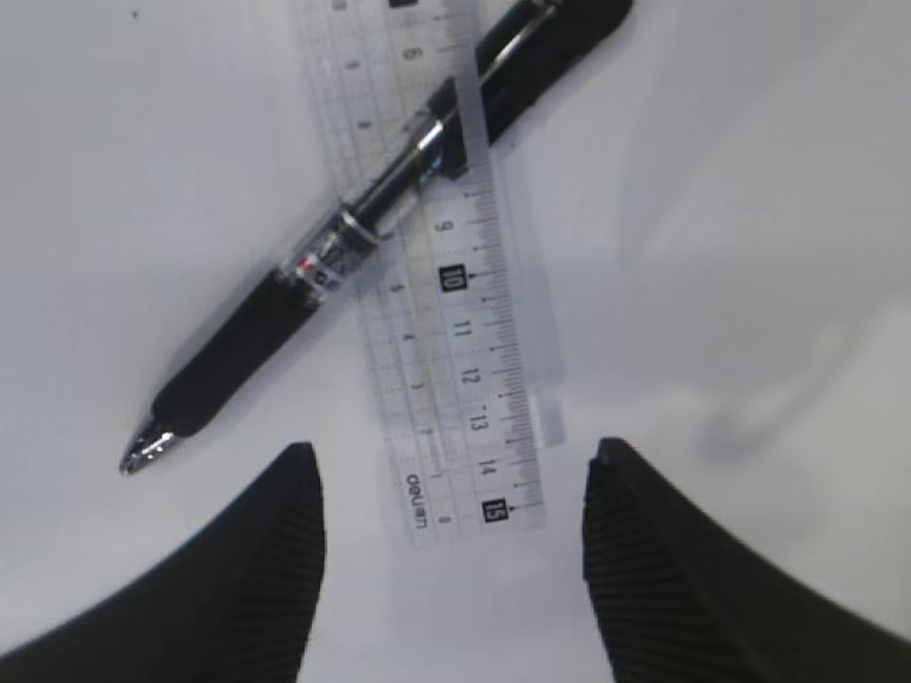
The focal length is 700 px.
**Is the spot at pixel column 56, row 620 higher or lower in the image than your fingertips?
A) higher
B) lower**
B)

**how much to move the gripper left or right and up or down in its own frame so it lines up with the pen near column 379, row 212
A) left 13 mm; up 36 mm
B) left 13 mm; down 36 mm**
A)

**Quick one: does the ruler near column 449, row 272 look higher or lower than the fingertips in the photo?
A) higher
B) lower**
A)

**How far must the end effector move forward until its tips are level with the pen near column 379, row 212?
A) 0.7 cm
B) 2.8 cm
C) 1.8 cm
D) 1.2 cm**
B)

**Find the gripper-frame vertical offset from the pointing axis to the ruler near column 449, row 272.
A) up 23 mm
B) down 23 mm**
A)

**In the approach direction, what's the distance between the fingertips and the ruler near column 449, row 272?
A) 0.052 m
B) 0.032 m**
B)

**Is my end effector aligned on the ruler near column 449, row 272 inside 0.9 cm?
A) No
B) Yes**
A)

